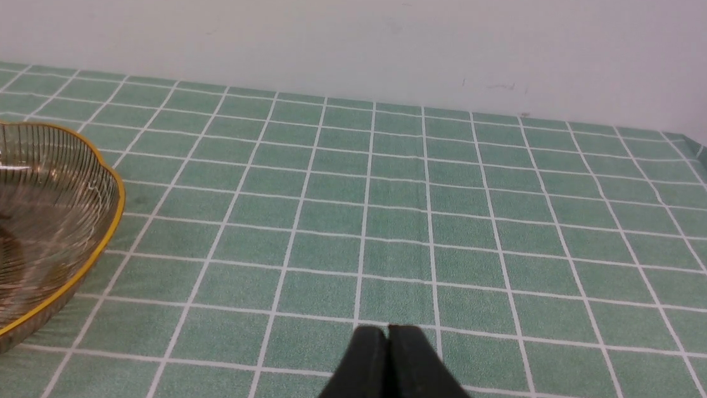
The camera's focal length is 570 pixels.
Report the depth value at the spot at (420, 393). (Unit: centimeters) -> 8.5 cm.
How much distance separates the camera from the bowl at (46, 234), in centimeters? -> 35.1 cm.
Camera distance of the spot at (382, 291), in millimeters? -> 339 mm.
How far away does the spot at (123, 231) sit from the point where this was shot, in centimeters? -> 36.7 cm.
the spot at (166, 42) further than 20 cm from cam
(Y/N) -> Y.
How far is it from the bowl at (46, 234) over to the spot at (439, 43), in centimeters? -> 35.7 cm.
